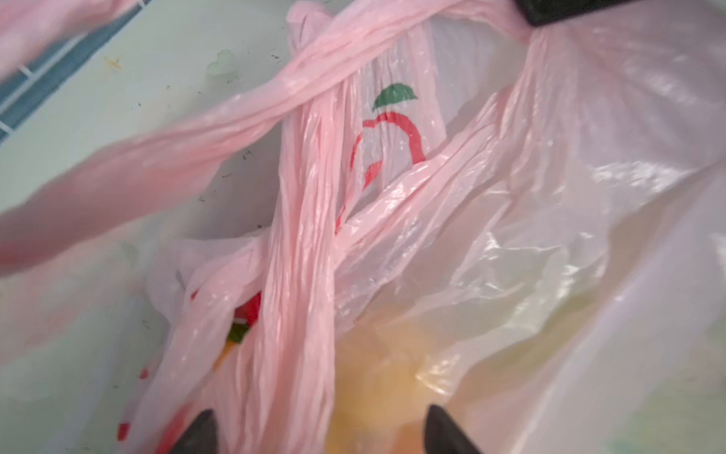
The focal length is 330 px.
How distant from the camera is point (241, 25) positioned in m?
0.348

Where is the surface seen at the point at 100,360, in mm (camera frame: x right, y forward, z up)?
(-210, 239, -100)

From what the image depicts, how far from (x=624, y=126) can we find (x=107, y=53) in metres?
0.474

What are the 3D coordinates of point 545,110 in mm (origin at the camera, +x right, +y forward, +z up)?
(64, 128, 39)

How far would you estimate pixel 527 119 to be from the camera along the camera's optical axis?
5.16 inches

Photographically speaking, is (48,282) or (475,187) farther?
(48,282)

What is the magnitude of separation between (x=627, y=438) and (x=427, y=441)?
7.94 inches

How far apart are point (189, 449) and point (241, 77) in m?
0.330

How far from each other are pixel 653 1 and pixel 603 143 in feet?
0.132

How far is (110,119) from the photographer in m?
0.318

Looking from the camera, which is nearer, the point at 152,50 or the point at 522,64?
the point at 522,64

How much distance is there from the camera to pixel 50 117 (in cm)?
32.0

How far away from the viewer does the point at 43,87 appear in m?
0.340

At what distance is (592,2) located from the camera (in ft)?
0.311

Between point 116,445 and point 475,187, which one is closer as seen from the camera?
point 475,187

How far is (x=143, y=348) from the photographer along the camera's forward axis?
24.1cm

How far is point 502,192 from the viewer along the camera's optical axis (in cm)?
14.8

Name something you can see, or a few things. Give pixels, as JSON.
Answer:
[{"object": "twisted handle strand", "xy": [298, 316]}]
